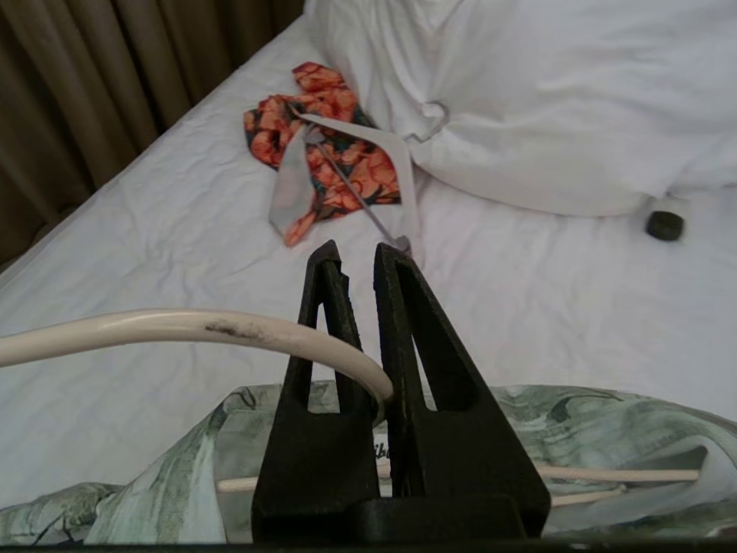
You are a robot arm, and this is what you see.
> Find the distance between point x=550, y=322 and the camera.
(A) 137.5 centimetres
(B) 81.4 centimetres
B
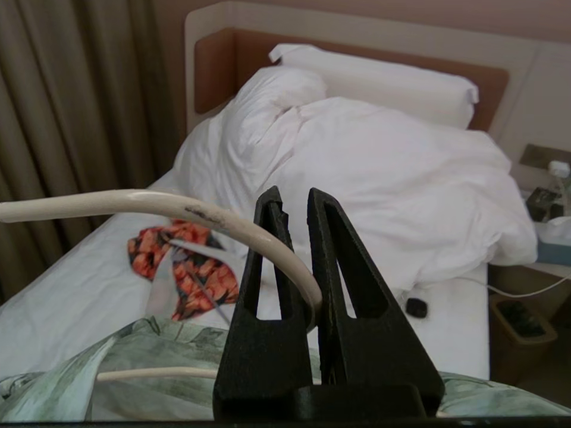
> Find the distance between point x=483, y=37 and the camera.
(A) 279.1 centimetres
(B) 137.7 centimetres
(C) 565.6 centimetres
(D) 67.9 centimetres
B
